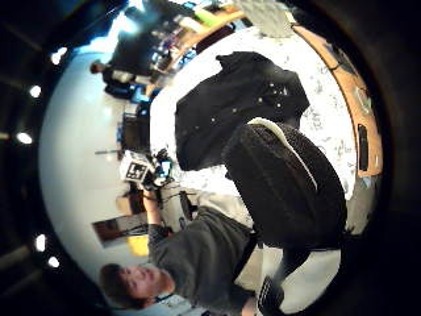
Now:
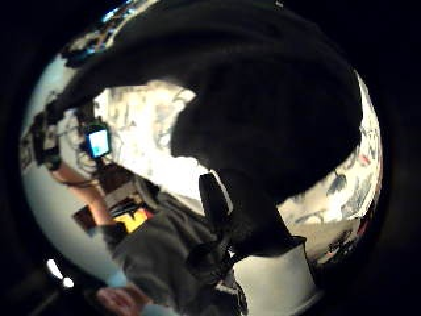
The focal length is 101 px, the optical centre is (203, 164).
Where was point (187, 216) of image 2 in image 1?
[220, 220]
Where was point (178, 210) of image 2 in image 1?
[213, 216]
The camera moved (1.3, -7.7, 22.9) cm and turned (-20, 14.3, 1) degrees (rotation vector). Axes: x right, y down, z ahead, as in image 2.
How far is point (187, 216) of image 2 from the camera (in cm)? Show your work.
In image 1: (220, 220)
Lens distortion: small
Corrected for the turn = (220, 220) rotated by (20, -14.3, -1) degrees = (194, 180)
Disparity in y = 180 − 216 = -36 px
Pixels from centre = 180 − 164 = 16 px
Depth = (focal length × move down − pixels from centre × move ahead) / disparity = (101 × (-7.7) − 16 × 22.9) / (-36) = (-777.7 − 366.4) / (-36) = -1144.1 / (-36) = 31.8 cm
